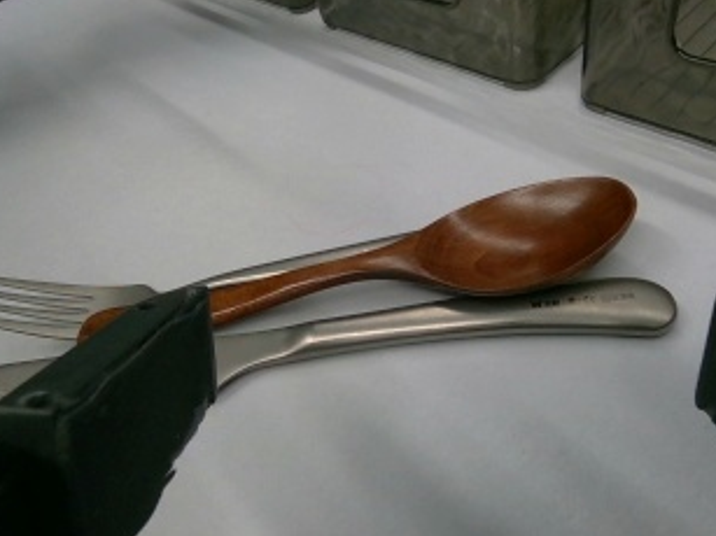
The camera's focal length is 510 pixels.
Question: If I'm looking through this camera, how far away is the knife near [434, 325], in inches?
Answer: About 5.8 inches.

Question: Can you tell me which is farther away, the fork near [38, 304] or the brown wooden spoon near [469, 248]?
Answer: The fork is further away.

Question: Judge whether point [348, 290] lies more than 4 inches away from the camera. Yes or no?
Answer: Yes.

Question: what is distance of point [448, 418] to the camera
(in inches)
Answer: Around 5.3 inches.

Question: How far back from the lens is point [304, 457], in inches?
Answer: Its depth is about 5.5 inches.

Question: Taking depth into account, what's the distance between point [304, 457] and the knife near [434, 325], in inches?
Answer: Best guess: 2.0 inches.

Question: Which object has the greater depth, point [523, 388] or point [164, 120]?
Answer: That's point [164, 120].

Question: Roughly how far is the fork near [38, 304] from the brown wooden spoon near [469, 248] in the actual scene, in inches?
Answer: Approximately 6.4 inches.

